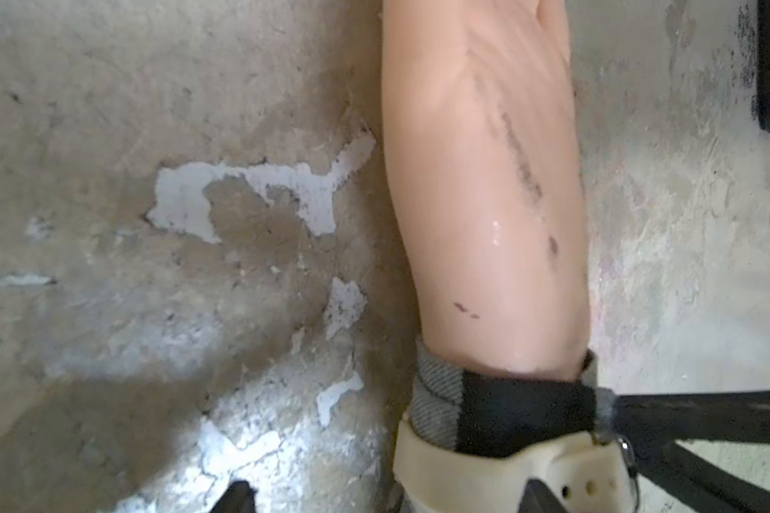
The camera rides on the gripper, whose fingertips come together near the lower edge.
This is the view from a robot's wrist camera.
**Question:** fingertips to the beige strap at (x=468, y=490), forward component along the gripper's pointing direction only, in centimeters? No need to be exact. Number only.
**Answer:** 1

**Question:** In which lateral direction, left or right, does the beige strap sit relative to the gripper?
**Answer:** right

